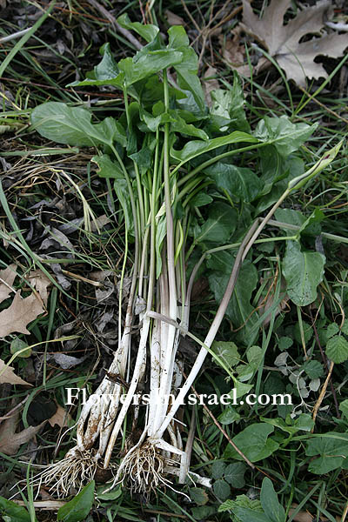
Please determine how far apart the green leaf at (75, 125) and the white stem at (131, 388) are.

304 millimeters

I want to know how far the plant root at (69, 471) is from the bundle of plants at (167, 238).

269 millimeters

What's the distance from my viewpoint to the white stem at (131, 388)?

716 millimeters

